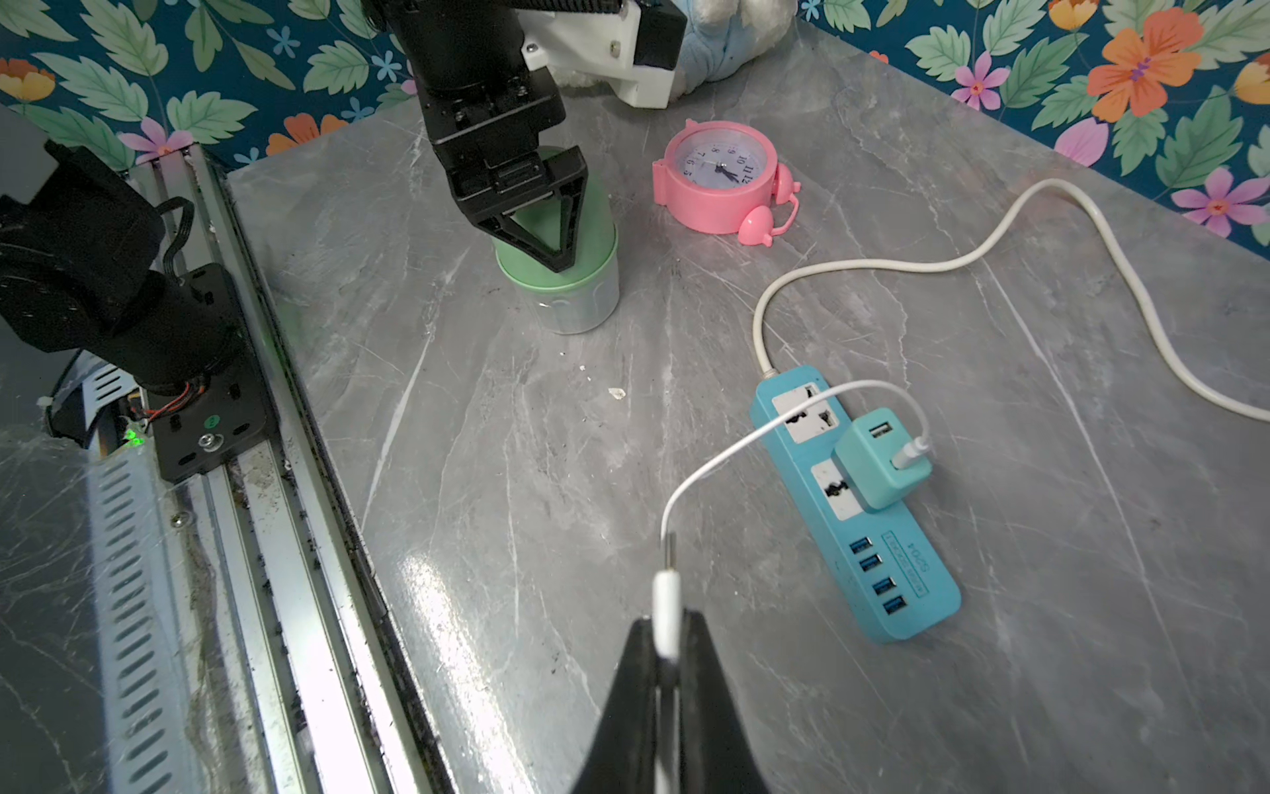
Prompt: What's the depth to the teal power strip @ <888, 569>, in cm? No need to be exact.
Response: 25 cm

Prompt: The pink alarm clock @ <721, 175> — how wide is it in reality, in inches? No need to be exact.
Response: 5 in

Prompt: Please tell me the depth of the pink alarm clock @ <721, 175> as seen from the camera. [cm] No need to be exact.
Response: 41 cm

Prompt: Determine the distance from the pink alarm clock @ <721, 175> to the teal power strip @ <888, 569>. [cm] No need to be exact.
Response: 33 cm

